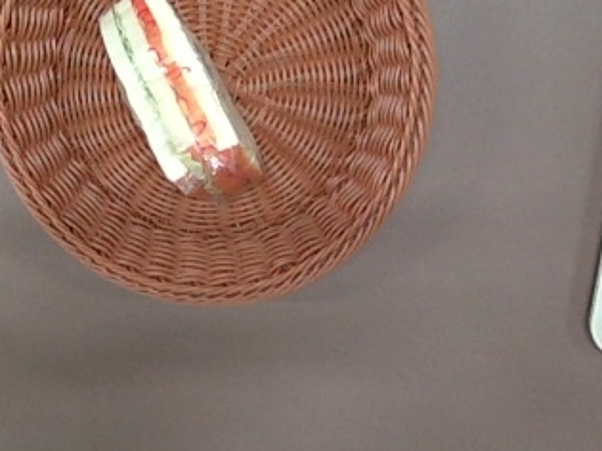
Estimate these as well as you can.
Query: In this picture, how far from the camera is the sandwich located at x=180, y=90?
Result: 44.3 centimetres.
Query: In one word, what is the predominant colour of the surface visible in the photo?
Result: Grey
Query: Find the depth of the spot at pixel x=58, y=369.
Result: 58.9 centimetres.
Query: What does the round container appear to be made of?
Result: It appears to be made of woven wicker or a similar wicker-like material.
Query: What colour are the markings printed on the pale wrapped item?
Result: Red and green
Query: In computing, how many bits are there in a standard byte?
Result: Eight bits
